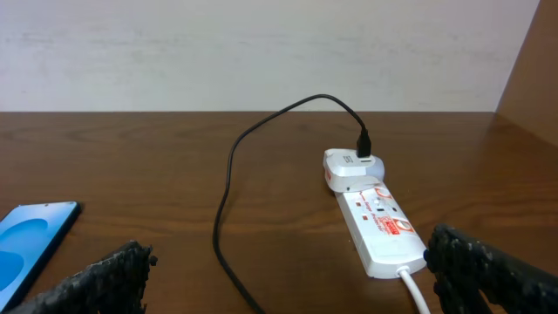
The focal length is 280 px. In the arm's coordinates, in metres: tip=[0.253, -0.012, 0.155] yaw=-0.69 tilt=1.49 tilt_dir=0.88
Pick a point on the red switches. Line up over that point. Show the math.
Red switches: at (365, 217)
Where the gripper would land: below the image
Offset right in the image ≈ 0.102 m
Offset up in the image ≈ 0.171 m
Image right, in the arm's axes = (cos(yaw), sin(yaw)) = (cos(-0.69), sin(-0.69)) = (0.771, -0.637)
Image up, in the arm's axes = (-sin(yaw), cos(yaw)) = (0.637, 0.771)
Move = offset right * image right + offset up * image up = 0.102 * (0.771, -0.637) + 0.171 * (0.637, 0.771) = (0.188, 0.067) m
Target = tip + move = (0.253, -0.012) + (0.188, 0.067) = (0.441, 0.055) m
Length of the move = sqrt(0.188^2 + 0.067^2) = 0.200 m
Lined up before moving (within 0.02 m)? 0.200 >= 0.02, so no
